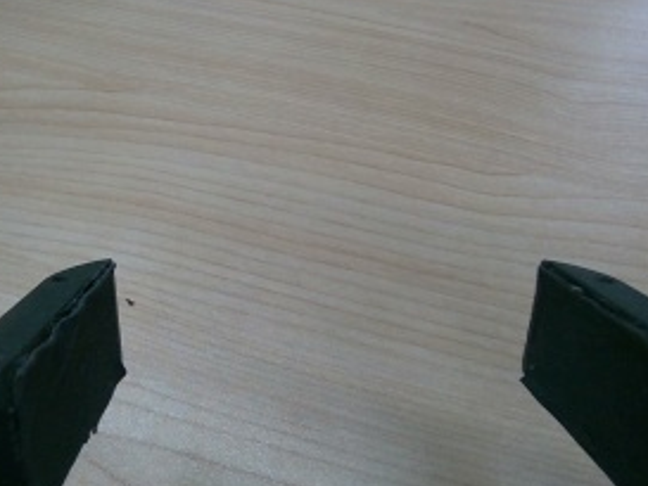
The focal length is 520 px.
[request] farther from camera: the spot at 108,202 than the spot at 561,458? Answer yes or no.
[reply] yes
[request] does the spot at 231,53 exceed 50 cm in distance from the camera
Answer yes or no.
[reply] no
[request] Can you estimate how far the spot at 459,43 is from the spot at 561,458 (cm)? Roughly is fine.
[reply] 18 cm
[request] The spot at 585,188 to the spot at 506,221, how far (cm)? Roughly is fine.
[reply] 3 cm
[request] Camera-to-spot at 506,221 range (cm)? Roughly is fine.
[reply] 17 cm
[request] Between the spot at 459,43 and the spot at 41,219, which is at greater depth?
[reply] the spot at 459,43
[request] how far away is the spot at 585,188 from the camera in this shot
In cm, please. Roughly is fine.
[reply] 18 cm
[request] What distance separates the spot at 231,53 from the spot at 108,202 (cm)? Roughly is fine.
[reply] 10 cm
